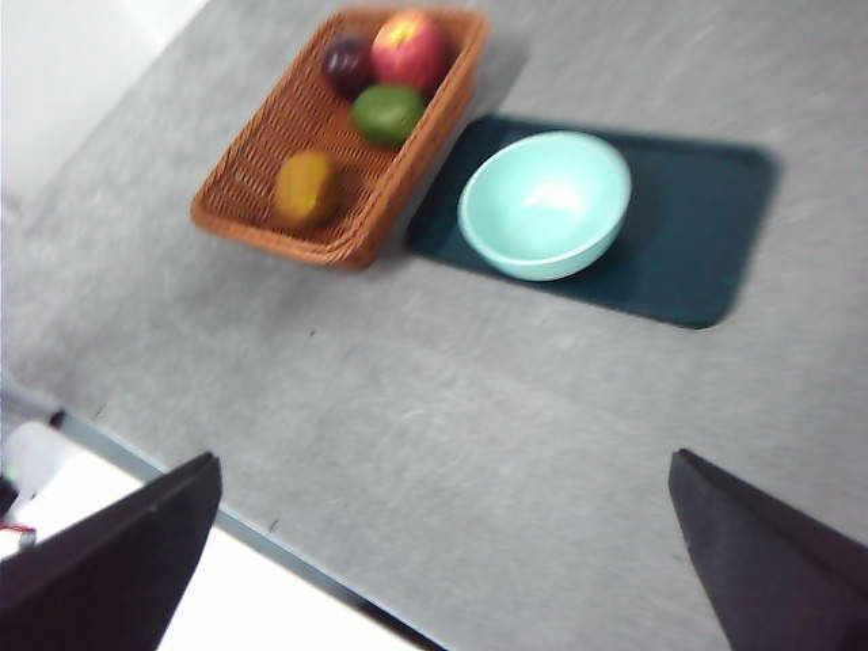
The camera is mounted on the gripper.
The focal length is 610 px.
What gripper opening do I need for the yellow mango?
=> Best guess: 59 mm.
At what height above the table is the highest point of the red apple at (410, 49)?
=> Its top is 80 mm up.
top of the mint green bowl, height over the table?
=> Its top is 59 mm up.
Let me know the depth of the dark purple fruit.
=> Estimated at 581 mm.
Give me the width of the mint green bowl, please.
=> The mint green bowl: about 122 mm.
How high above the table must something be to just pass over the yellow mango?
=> It reaches 58 mm.
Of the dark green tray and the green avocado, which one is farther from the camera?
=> My answer is the green avocado.
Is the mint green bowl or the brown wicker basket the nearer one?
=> I'd say the mint green bowl.
